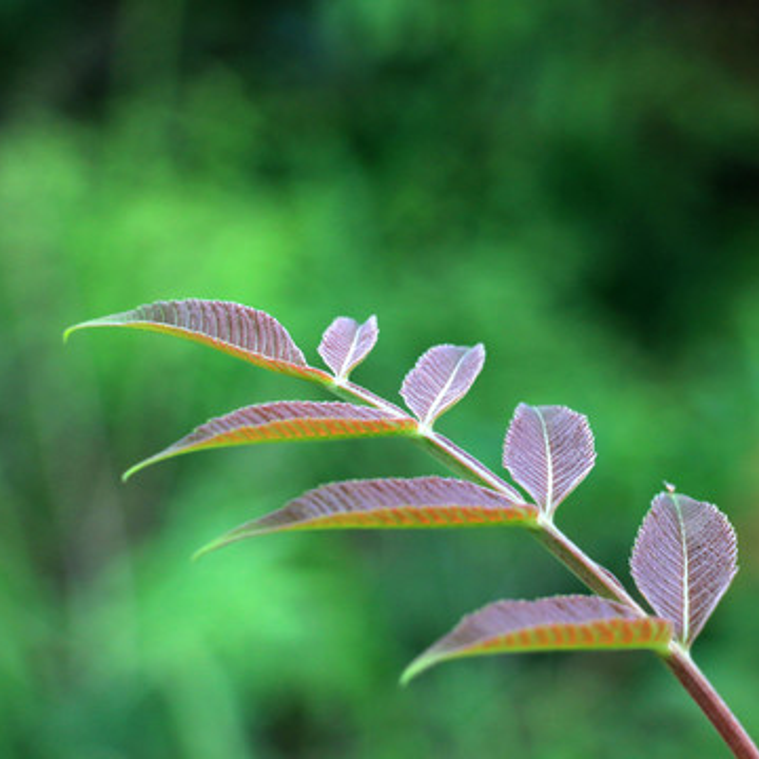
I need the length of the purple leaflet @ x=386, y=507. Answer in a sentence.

Lengthwise, the purple leaflet @ x=386, y=507 comes in at around 5.0 cm.

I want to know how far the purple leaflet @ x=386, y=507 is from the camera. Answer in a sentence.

The range from the camera to the purple leaflet @ x=386, y=507 is 28.1 cm.

